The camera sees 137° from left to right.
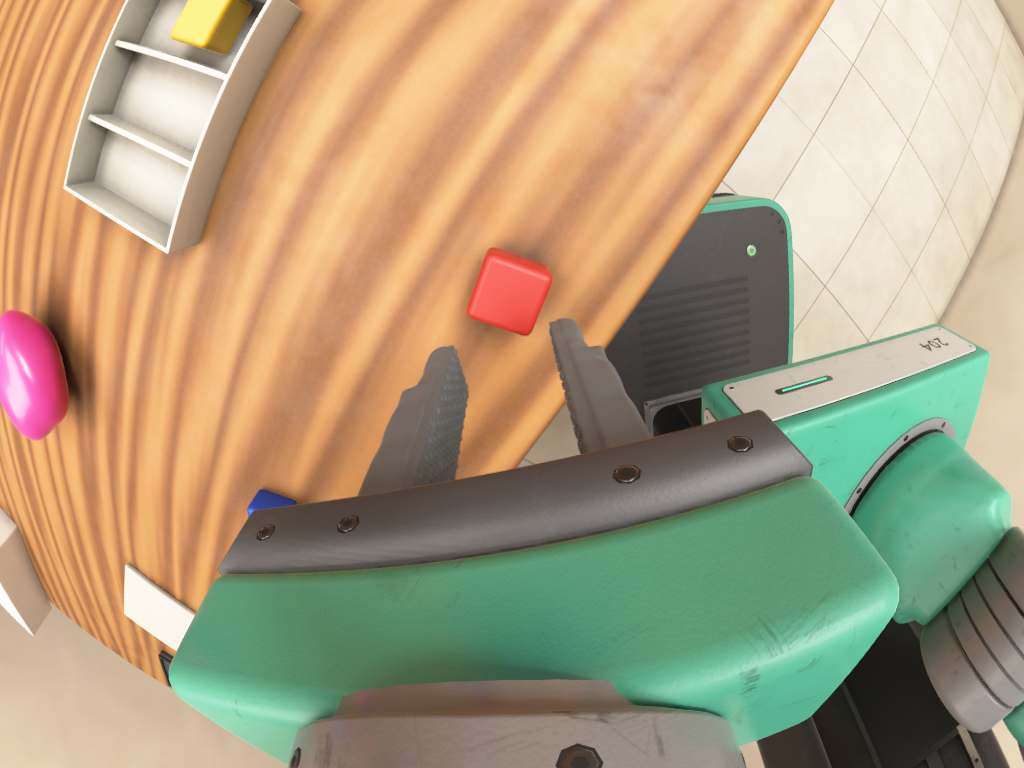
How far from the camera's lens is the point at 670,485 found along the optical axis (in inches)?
2.46

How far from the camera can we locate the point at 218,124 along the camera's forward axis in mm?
166

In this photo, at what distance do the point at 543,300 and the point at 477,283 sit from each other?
3.4cm

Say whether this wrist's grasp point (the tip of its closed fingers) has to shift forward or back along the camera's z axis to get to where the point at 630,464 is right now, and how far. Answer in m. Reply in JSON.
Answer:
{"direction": "back", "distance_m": 0.116}

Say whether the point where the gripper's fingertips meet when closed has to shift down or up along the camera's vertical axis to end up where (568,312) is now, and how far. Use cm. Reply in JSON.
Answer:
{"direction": "up", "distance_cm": 3.0}

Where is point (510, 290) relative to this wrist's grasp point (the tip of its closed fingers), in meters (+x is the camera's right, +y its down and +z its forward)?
(0.001, -0.035, 0.023)

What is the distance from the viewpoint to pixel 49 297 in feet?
0.722

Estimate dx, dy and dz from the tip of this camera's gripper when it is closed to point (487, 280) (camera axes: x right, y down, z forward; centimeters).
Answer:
(-1.0, -4.0, 2.1)

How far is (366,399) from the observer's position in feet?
0.877

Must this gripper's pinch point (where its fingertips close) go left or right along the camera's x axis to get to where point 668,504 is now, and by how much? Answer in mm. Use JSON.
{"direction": "right", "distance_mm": 25}

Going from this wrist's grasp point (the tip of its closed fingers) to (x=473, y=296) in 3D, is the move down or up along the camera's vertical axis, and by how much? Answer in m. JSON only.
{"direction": "up", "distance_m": 0.033}

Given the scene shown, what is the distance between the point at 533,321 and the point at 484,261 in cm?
3.9

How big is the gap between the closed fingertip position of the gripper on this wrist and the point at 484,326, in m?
0.067

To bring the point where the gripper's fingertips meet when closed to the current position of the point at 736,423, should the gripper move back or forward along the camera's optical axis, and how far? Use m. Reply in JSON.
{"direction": "back", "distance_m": 0.115}

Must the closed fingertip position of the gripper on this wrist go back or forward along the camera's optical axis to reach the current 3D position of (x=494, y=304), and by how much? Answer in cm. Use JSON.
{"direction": "forward", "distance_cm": 2.6}

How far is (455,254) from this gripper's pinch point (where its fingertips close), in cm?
7.9

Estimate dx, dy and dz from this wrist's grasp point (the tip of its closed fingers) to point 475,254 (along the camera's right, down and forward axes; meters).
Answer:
(-0.018, -0.060, 0.043)

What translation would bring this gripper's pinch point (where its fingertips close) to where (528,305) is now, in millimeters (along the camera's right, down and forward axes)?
(10, -28, 27)

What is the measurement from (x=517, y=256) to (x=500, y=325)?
1.51 inches

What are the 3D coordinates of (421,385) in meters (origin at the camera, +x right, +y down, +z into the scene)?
(-0.032, 0.001, 0.148)
